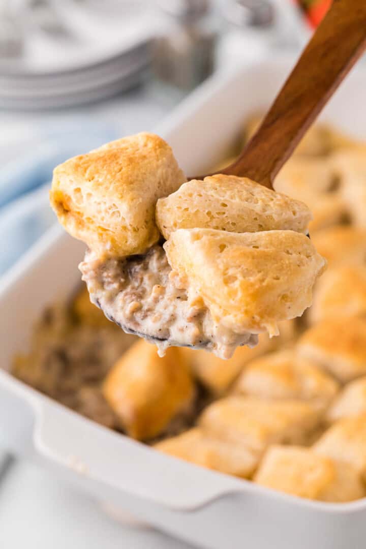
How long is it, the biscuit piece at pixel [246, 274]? About 5.0 centimetres.
